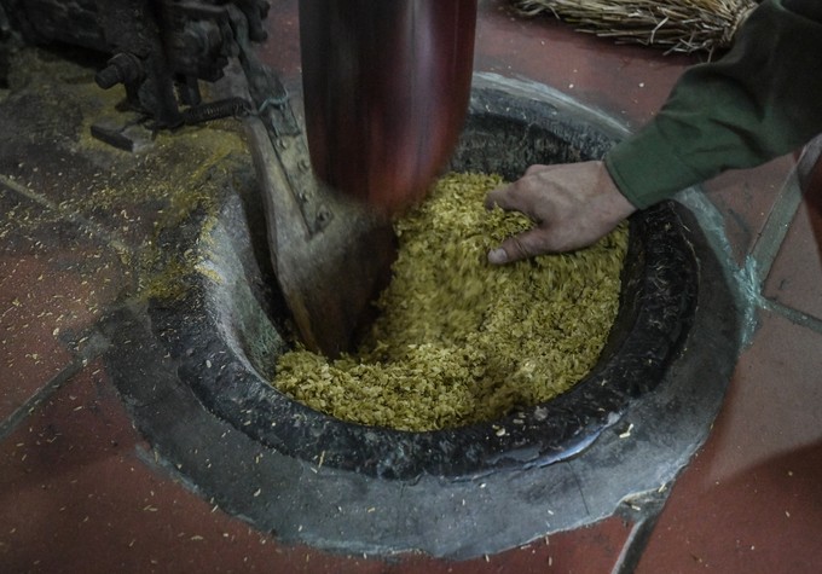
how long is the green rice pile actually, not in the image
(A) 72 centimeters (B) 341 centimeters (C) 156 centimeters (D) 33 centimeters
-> (D)
